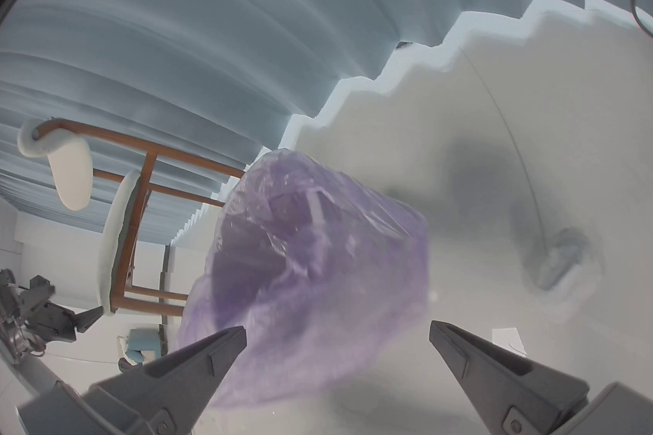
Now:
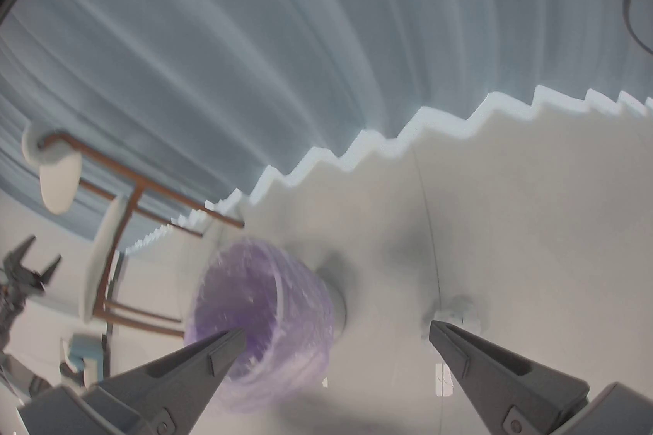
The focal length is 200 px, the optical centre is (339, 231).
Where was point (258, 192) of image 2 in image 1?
[287, 143]
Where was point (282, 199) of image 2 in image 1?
[315, 143]
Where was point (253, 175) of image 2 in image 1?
[278, 125]
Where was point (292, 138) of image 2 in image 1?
[314, 71]
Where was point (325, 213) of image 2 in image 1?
[369, 146]
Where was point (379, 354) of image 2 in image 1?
[463, 319]
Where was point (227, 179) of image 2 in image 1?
[250, 133]
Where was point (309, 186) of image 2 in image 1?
[344, 121]
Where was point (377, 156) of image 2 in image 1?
[422, 68]
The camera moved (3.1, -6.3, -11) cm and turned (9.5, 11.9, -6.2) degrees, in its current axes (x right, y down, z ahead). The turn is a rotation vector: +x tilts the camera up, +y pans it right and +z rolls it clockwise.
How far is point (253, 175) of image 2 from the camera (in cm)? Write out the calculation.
In image 1: (278, 125)
Lens distortion: too large to triangulate
Depth ≈ 70.7 cm
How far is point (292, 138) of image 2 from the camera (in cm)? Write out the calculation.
In image 1: (314, 71)
Lens distortion: too large to triangulate
Depth ≈ 61.4 cm
